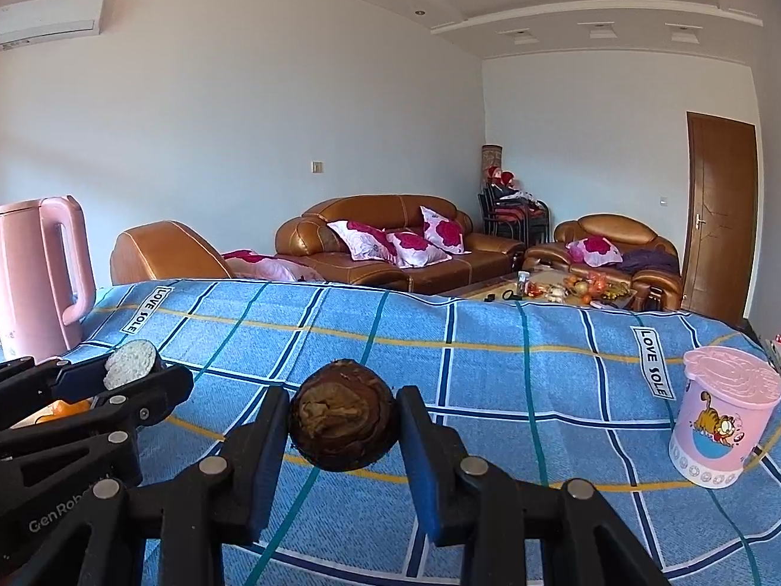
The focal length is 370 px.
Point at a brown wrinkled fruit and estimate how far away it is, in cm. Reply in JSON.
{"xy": [343, 413], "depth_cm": 10.7}
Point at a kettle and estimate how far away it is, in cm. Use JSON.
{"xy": [40, 314], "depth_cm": 36.0}
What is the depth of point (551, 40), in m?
2.732
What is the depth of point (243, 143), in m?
2.361
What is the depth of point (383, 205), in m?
2.931
